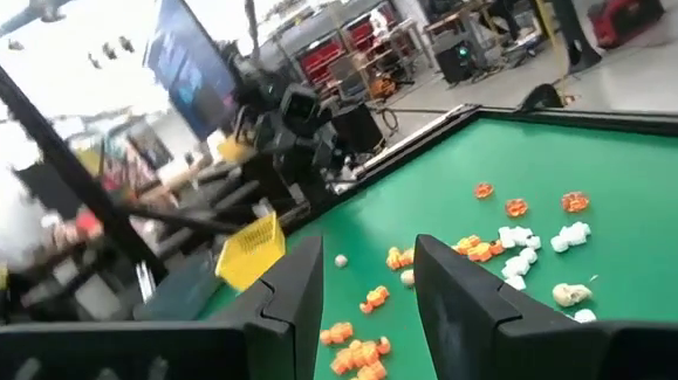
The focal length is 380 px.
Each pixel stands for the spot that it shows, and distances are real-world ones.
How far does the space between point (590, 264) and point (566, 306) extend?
4.9cm

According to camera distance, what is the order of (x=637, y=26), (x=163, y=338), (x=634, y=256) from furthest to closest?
(x=637, y=26) > (x=634, y=256) > (x=163, y=338)

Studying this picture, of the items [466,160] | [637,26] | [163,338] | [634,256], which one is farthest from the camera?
[637,26]

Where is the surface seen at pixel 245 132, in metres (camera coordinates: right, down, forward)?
(-0.143, -0.088, 0.575)

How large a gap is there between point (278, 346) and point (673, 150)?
0.479 meters

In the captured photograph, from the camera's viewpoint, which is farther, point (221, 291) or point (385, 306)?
point (221, 291)

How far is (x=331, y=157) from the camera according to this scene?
63.4cm

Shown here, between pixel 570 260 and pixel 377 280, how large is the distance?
19.6 centimetres

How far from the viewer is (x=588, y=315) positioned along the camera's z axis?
27.0cm

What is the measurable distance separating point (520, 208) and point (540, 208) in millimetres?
21

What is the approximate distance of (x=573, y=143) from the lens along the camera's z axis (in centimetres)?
49.9

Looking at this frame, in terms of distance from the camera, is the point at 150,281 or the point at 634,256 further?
the point at 150,281

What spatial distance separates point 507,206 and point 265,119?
1.159ft

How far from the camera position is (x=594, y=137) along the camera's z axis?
486 mm

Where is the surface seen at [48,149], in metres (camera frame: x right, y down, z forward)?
(-0.507, -0.072, 0.644)

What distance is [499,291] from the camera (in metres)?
0.071

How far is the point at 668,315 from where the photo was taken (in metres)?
0.245

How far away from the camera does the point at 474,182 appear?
1.776 feet

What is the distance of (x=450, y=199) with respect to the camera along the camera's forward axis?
53.0 centimetres

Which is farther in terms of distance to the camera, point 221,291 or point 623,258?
point 221,291

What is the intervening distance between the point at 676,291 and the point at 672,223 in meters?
0.077

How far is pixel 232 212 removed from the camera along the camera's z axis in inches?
32.43

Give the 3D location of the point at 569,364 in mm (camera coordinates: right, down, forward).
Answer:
(27, 20, 45)
